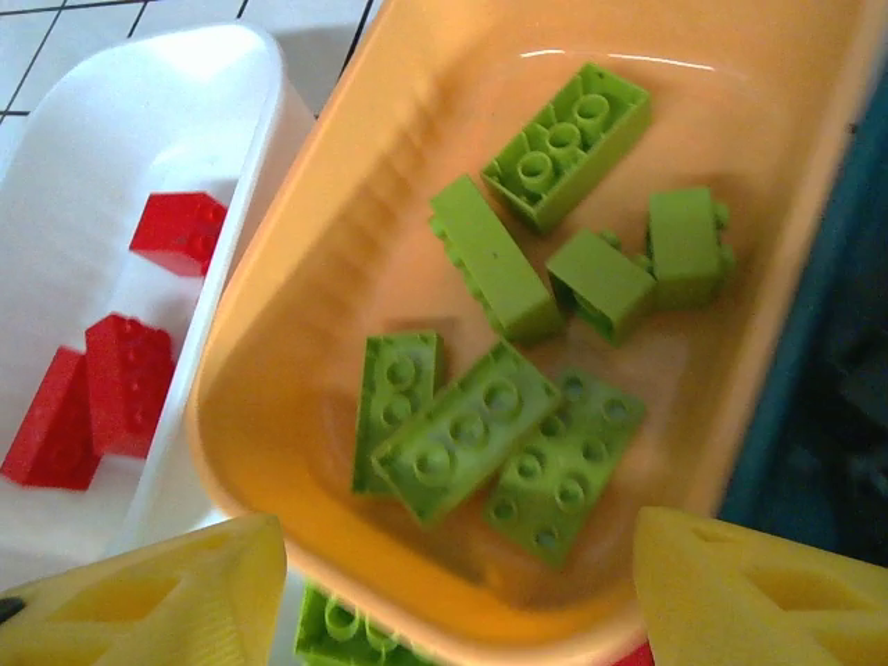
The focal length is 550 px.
**Question:** To shift the view from the green brick near (446, 451) toward the big red block near (181, 225), should the camera pan right or left?
**Answer:** left

**Question:** Reading the scene right to left like a line of text, which comes first, the lime green lego near (597, 117) or the green brick near (446, 451)?
**Answer:** the lime green lego

**Question:** To move the big red block near (181, 225) farther from the middle of the picture, which way would it have to go, left or right?
**Answer:** left

**Question:** If you pan a magnifier downward starting at the photo's top edge, which of the green brick near (446, 451) or the lime green lego near (597, 117) does it pass over first?
**Answer:** the lime green lego

**Question:** In top-left-origin pixel coordinates, would checking whether the y of the green brick near (446, 451) exceeds the y of the lime green lego near (597, 117) return true?
**Answer:** yes

